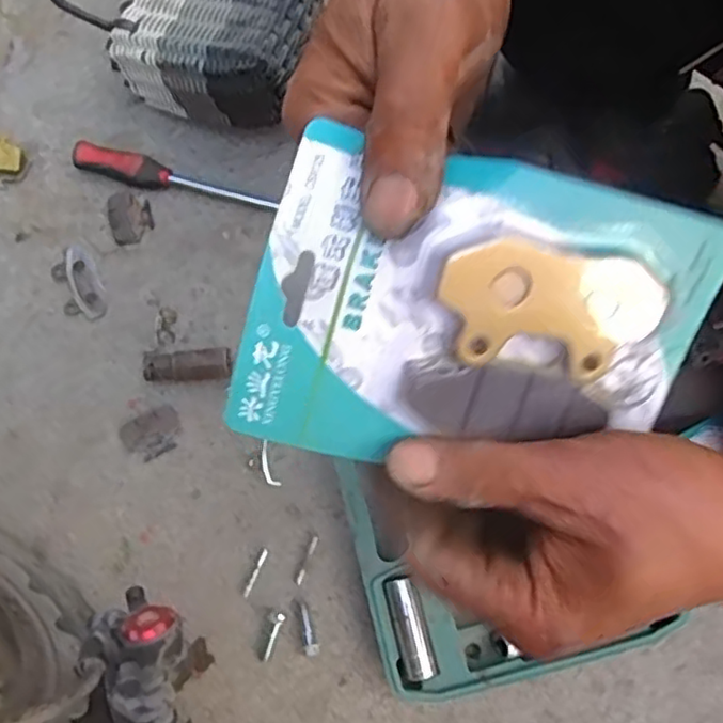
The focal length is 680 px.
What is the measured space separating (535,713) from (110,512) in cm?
39.9

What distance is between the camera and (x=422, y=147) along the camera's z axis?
198 mm

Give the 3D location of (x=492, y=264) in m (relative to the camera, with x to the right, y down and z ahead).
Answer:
(0.039, -0.029, 0.205)

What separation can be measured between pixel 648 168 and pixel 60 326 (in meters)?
0.56

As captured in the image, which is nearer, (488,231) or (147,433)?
(488,231)

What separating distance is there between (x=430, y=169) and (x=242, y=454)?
0.45m

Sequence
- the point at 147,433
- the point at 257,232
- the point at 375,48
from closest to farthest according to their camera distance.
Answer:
the point at 375,48
the point at 147,433
the point at 257,232

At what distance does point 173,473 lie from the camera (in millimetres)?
603

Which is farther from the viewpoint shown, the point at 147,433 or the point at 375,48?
the point at 147,433

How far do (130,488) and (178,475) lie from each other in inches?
1.68

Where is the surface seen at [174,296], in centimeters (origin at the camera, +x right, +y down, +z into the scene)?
(-17.8, -6.2, 65.0)

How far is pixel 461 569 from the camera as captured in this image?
0.734 feet

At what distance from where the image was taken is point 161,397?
24.25 inches

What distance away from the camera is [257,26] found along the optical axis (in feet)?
2.00

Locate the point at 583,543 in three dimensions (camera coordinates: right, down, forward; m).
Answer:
(0.069, 0.056, 0.210)

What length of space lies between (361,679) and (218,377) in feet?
0.94

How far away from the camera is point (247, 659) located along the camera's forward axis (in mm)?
565

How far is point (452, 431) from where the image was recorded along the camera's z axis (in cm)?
22.6

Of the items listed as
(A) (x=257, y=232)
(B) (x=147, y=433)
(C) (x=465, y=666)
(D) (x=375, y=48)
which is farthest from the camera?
(A) (x=257, y=232)

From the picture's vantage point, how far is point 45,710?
1.168 feet

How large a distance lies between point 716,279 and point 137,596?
0.42 meters

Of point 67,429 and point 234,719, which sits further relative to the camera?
point 67,429

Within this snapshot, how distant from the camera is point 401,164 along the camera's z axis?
0.650 ft
